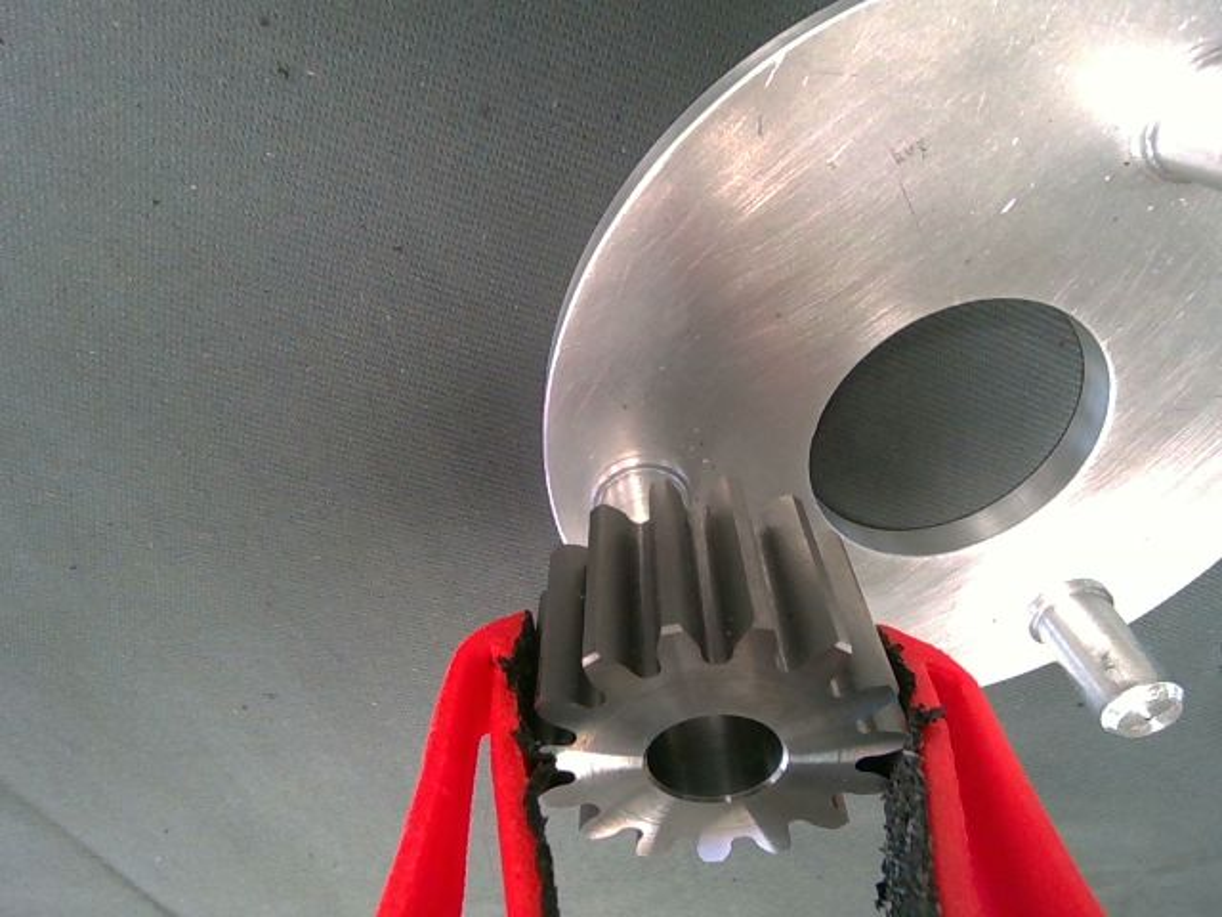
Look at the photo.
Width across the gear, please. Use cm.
3.7 centimeters

